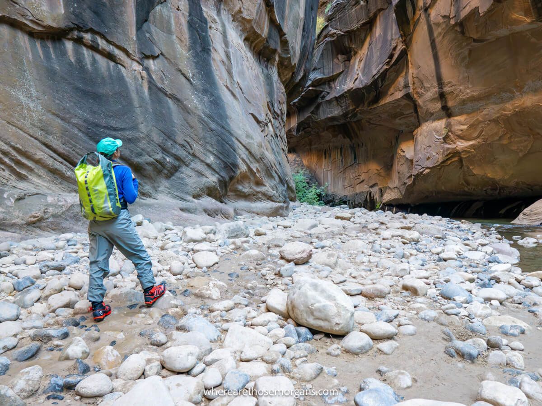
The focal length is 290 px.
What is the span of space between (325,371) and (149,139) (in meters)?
4.29

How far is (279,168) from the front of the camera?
26.4 feet

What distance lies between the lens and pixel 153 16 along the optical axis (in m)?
4.91

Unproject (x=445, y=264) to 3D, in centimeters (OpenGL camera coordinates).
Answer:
(179, -63, -295)

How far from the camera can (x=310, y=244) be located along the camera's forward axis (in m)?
3.79

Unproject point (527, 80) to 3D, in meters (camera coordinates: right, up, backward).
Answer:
(7.12, 3.39, -7.99)

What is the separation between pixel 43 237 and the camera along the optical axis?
3189 mm

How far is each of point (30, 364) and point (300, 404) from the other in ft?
4.11

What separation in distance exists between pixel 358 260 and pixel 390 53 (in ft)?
36.5

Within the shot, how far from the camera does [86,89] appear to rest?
4055mm

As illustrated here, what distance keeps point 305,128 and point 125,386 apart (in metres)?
17.4

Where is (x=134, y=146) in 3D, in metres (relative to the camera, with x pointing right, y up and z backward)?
(-2.08, 0.86, -4.41)

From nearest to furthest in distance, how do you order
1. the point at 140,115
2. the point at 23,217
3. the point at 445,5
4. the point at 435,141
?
the point at 23,217
the point at 140,115
the point at 445,5
the point at 435,141

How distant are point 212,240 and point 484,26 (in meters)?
9.02

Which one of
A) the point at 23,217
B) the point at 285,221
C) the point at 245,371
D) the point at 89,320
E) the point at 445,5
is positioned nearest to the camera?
the point at 245,371

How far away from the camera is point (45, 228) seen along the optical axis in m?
3.35

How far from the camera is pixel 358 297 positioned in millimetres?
2170

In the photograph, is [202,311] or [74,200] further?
[74,200]

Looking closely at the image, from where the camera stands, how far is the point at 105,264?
6.15 ft

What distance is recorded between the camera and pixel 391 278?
2557 mm

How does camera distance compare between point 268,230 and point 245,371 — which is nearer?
point 245,371

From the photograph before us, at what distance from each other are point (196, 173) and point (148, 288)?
340 cm

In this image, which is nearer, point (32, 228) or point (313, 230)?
point (32, 228)
